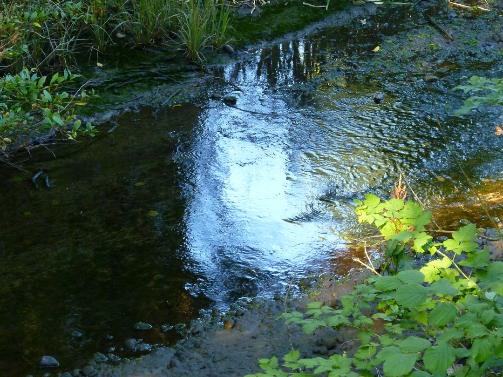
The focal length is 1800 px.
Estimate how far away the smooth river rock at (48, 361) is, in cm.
538.0
